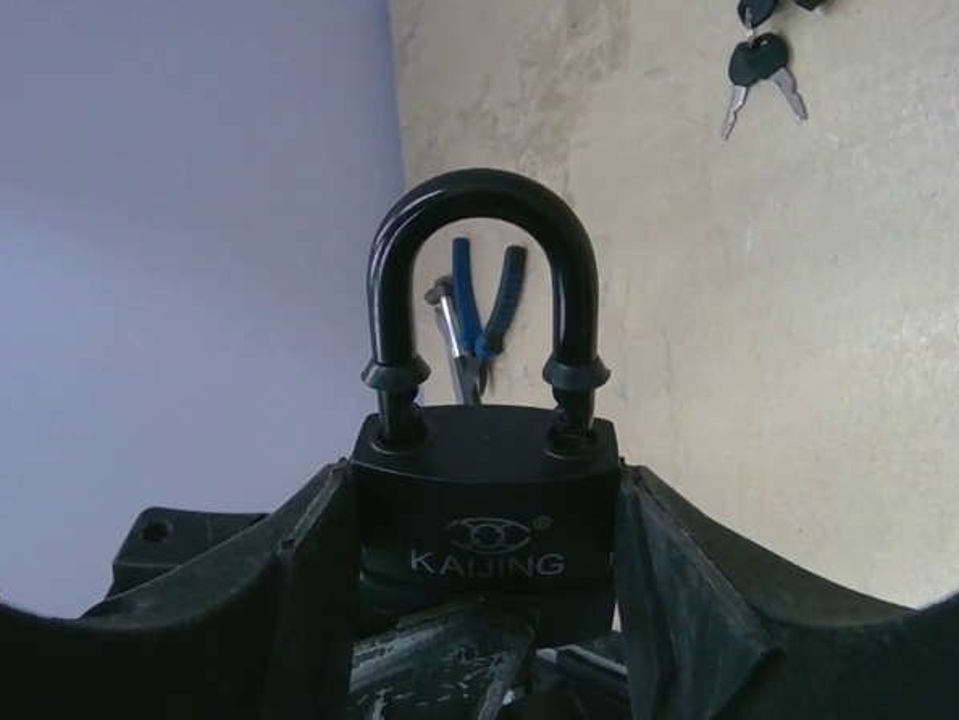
Query: Scanning the photo from the right edge inward, does the key seen at x=757, y=5 show up earlier than the black padlock?
1) yes
2) no
Result: 1
Query: Going to the key seen at x=757, y=5 after the black padlock, would the gripper head right or left?
1) left
2) right
Result: 2
